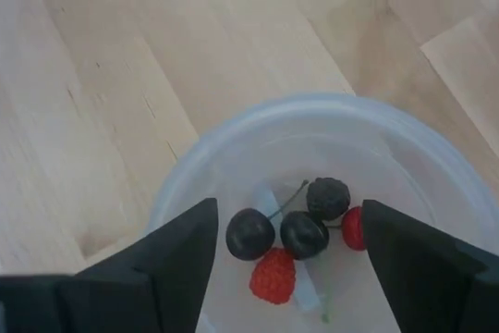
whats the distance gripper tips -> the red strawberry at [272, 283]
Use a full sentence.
The red strawberry at [272, 283] is located 5.6 centimeters from the end effector's fingertips.
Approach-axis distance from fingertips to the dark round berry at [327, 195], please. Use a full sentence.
Only counting the approach direction, the dark round berry at [327, 195] is forward of the fingertip plane by 4.2 centimeters.
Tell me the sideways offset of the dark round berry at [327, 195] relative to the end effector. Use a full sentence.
Relative to the jaws, the side-to-side position of the dark round berry at [327, 195] is 2.0 centimeters right.
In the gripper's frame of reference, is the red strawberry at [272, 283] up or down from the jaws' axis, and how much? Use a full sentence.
The gripper's vertical error to the red strawberry at [272, 283], expressed in its own frame, is 5.1 centimeters down.
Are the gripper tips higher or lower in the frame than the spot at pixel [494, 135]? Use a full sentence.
The gripper tips are lower in the frame.
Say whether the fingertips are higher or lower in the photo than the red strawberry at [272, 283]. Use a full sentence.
The fingertips are higher in the photo.
